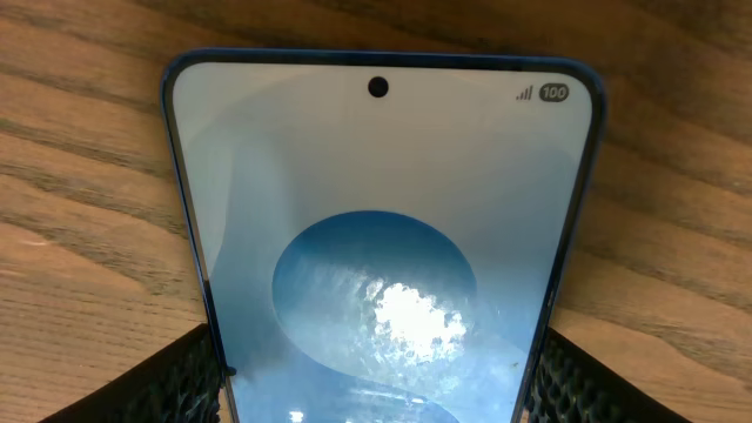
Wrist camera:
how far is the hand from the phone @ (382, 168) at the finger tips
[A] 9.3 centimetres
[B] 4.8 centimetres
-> [B]
